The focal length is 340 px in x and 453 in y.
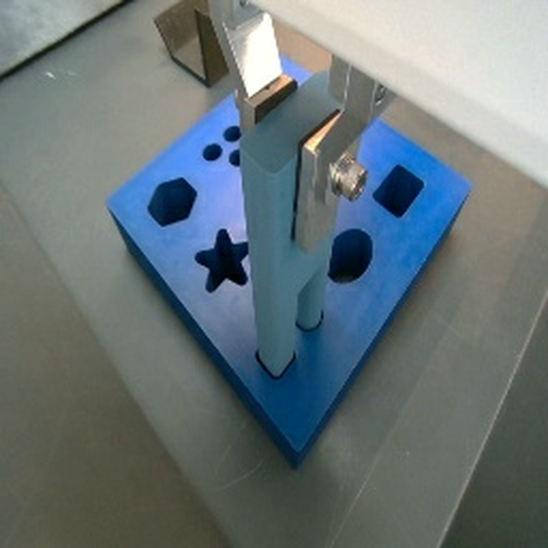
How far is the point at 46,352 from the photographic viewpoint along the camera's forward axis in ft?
0.820

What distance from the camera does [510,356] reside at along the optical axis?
0.278 meters

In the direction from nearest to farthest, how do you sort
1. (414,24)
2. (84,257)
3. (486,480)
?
1. (414,24)
2. (486,480)
3. (84,257)

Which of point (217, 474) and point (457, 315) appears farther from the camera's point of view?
point (457, 315)

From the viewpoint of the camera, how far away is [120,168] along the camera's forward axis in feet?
1.273

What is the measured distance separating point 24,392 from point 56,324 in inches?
2.52

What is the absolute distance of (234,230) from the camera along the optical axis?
0.916 feet

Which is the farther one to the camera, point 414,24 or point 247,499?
point 247,499

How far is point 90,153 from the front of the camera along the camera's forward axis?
1.313ft

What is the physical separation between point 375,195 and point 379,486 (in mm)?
178

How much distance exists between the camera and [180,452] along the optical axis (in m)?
0.257

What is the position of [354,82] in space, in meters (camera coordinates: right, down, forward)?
(0.026, -0.043, 0.098)

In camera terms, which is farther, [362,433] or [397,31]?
[362,433]

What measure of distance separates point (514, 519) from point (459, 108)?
0.255 metres

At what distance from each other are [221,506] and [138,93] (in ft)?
1.300

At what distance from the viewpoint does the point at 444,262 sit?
1.044 feet

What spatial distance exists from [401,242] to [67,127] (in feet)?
1.352

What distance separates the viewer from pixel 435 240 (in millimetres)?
268

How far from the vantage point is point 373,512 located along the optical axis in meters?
0.235

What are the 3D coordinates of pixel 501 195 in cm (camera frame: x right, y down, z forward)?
(24.7, -6.4, 35.0)

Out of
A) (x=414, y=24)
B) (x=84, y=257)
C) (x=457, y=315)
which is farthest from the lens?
(x=84, y=257)

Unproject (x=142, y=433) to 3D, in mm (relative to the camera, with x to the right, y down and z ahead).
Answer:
(-93, 88, 248)

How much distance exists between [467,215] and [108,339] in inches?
14.23
